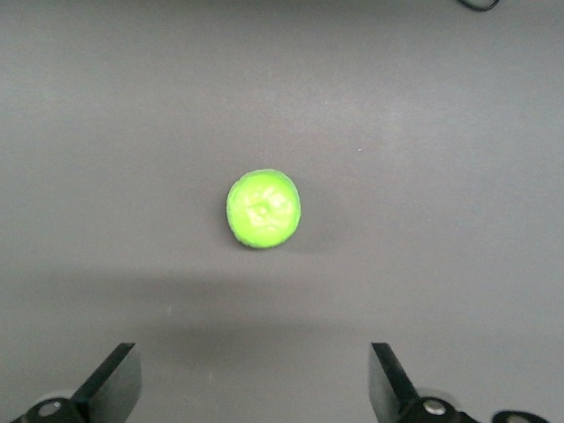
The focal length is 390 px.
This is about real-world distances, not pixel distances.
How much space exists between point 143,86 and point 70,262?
0.652 ft

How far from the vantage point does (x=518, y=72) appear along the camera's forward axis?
400 mm

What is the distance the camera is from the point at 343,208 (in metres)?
0.406

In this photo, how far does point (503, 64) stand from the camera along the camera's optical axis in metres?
0.399

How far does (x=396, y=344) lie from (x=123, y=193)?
13.02 inches

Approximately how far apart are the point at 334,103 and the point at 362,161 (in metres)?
0.065

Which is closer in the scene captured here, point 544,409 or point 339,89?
point 339,89

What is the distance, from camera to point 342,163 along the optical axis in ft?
1.319

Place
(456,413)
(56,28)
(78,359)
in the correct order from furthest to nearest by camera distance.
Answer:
1. (78,359)
2. (56,28)
3. (456,413)

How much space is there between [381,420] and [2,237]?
42.7cm

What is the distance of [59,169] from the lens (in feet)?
1.294

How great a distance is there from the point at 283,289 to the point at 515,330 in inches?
10.04

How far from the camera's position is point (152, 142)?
0.395 m

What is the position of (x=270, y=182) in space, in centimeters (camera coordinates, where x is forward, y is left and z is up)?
(33.8, 1.0, 2.5)

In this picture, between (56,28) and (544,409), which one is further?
(544,409)

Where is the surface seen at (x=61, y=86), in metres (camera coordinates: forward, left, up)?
(0.389, 0.224, 0.127)

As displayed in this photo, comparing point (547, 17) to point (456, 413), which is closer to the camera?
point (456, 413)

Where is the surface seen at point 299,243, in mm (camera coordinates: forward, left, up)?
(407, -18, -34)

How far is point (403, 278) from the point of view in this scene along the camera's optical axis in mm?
413

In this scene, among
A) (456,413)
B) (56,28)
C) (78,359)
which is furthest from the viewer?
(78,359)

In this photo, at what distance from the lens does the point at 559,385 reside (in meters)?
0.426

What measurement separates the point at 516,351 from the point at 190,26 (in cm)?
48.4

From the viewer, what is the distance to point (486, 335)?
42.0cm
